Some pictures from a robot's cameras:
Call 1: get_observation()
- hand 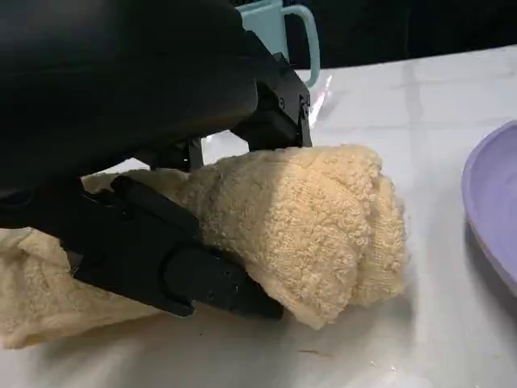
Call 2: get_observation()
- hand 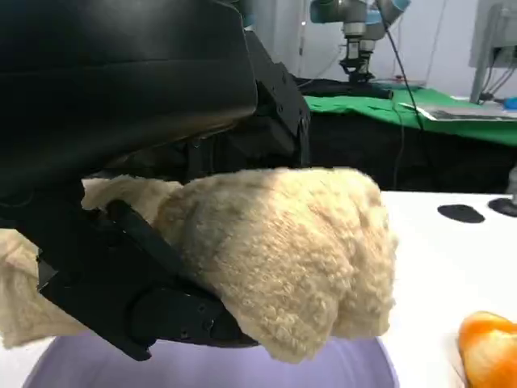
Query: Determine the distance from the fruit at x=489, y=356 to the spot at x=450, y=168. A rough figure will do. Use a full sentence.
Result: As the crow flies, the fruit at x=489, y=356 to the spot at x=450, y=168 is 60 cm.
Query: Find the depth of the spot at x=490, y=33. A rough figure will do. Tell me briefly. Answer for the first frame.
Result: The spot at x=490, y=33 sits 54 cm from the camera.
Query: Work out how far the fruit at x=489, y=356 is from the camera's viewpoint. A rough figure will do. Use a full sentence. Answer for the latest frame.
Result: Judging by eye, the fruit at x=489, y=356 is 18 cm from the camera.
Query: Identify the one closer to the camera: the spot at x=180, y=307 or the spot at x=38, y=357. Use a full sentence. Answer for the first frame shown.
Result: Of the spot at x=180, y=307 and the spot at x=38, y=357, the shallower in depth is the spot at x=180, y=307.
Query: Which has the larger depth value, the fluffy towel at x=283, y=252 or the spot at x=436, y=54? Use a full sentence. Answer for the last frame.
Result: Between the fluffy towel at x=283, y=252 and the spot at x=436, y=54, the object deeper in the scene is the spot at x=436, y=54.
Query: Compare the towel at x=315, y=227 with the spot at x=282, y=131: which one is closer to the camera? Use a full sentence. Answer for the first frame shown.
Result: Of the towel at x=315, y=227 and the spot at x=282, y=131, the camera is closer to the towel at x=315, y=227.
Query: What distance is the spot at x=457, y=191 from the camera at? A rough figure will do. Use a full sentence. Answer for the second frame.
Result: The spot at x=457, y=191 appears at a camera distance of 70 cm.
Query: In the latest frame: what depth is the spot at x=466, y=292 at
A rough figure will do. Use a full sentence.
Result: The distance from the camera to the spot at x=466, y=292 comes out to 27 cm.
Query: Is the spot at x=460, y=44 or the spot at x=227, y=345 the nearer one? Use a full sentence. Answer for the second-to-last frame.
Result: Of the spot at x=460, y=44 and the spot at x=227, y=345, nearest the camera position is the spot at x=227, y=345.
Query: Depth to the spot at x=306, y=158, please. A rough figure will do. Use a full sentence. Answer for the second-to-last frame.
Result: The distance from the camera to the spot at x=306, y=158 is 11 cm.
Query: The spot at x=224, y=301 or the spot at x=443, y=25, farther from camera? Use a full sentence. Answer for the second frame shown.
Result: Of the spot at x=224, y=301 and the spot at x=443, y=25, the more remote from the camera is the spot at x=443, y=25.
